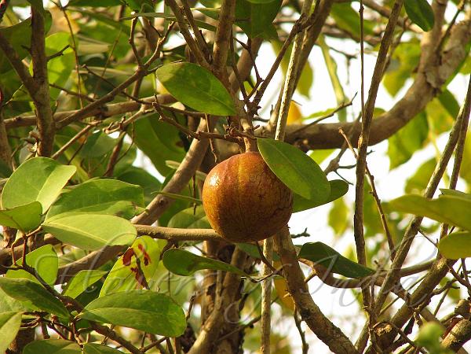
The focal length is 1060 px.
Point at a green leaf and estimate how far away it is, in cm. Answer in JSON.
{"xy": [138, 312], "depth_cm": 109.2}
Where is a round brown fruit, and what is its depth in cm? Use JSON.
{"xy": [246, 199], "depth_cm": 106.9}
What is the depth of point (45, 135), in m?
1.328
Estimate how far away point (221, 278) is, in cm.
154.1
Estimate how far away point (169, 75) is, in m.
1.088
